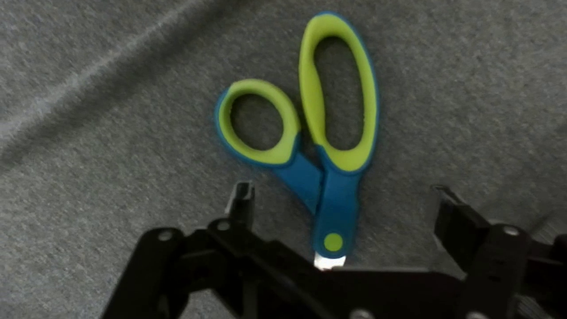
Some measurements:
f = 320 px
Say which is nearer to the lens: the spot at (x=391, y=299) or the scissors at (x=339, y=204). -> The spot at (x=391, y=299) is nearer the lens.
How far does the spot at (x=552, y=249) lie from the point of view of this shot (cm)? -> 11.1 cm.
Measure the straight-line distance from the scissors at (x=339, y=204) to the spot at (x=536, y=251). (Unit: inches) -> Roughly 3.2 in.
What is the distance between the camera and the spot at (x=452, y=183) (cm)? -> 17.6 cm, roughly.
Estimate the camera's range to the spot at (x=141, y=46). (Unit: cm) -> It's about 17.3 cm away.
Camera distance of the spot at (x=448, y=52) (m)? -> The camera is 0.169 m from the spot at (x=448, y=52).
